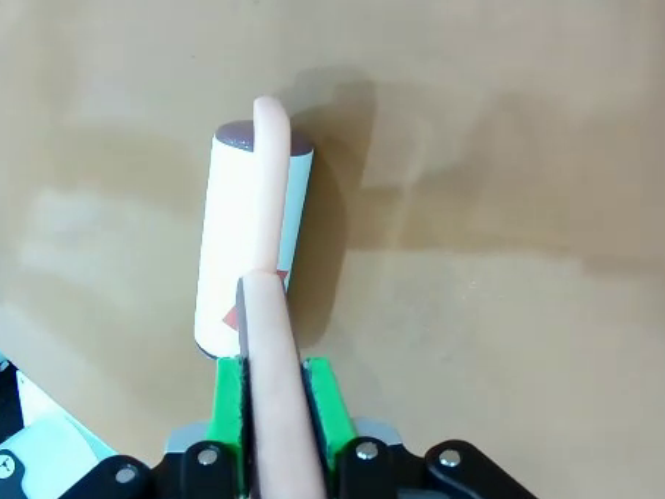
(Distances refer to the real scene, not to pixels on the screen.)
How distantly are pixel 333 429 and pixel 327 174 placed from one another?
13.1 centimetres

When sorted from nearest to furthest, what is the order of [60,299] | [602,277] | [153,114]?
[602,277], [153,114], [60,299]

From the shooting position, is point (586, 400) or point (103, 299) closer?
point (586, 400)

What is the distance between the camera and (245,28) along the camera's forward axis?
0.234 m

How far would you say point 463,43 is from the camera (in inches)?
7.51

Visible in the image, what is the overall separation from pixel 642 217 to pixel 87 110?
307mm

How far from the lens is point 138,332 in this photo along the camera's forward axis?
0.331 m

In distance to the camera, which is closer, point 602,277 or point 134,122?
point 602,277

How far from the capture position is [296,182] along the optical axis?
21.5 cm

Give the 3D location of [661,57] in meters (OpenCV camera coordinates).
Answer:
(0.119, -0.068, 0.156)

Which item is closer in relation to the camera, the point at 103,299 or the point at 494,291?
the point at 494,291

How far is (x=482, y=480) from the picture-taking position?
0.362ft

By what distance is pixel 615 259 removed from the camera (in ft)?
0.602

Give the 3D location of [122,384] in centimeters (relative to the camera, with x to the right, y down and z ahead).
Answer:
(-15.2, 9.8, 35.8)

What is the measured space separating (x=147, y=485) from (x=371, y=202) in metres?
0.154

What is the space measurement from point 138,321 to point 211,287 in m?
0.127

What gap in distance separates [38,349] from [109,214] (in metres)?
0.187

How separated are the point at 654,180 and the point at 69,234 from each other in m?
0.350

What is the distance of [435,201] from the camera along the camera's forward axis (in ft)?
0.702

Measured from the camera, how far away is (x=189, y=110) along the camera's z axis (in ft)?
0.861

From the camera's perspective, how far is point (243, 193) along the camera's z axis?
20.2 cm

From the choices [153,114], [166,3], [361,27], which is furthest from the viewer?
[153,114]

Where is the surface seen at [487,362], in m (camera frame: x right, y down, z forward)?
(0.067, 0.048, 0.220)
